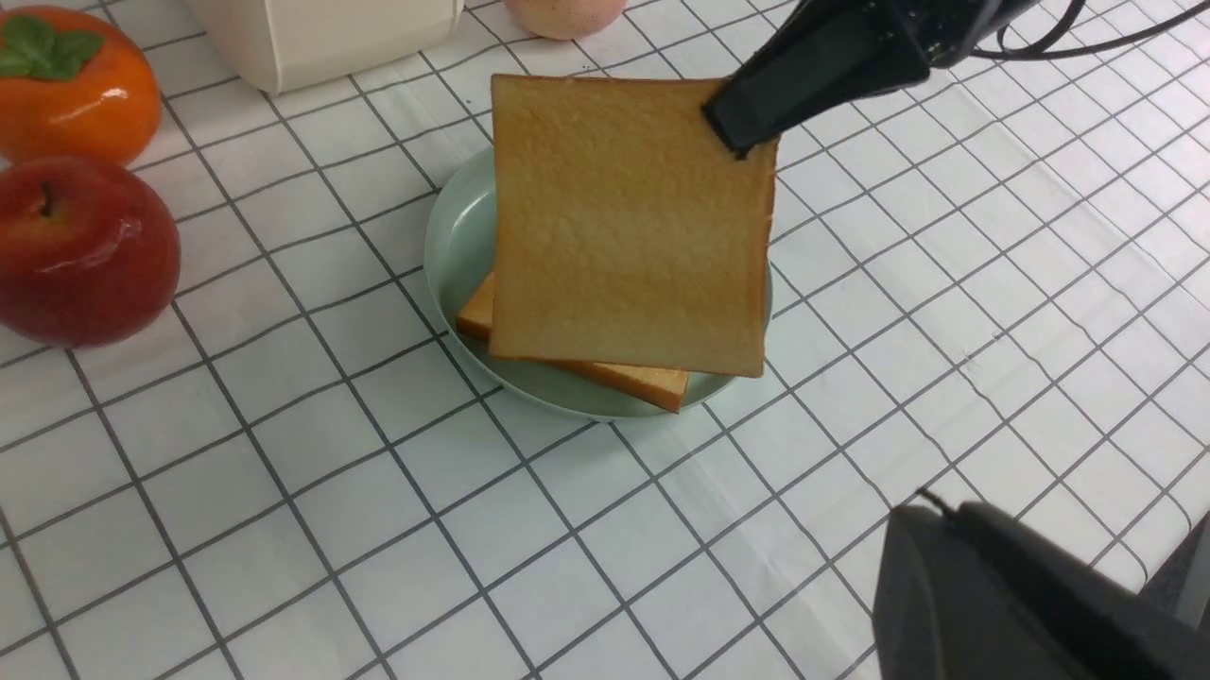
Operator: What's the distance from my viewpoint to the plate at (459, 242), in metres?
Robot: about 0.455 metres
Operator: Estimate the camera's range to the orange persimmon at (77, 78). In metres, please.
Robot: about 0.396 metres
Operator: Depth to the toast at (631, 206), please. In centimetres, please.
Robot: about 32.7 centimetres
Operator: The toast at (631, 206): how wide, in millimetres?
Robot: about 105 millimetres
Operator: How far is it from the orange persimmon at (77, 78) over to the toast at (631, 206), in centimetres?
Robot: about 27.3 centimetres
